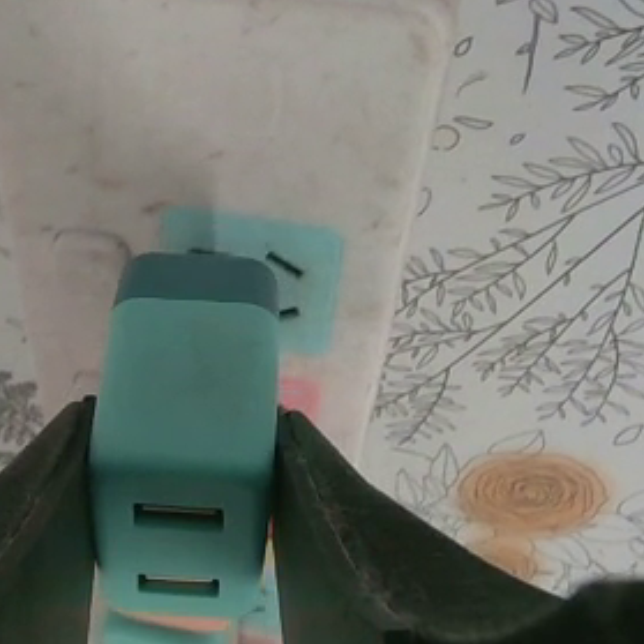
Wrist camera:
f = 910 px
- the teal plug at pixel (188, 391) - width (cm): 2.5
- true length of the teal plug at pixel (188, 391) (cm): 5.8
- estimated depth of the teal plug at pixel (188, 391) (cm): 13.1
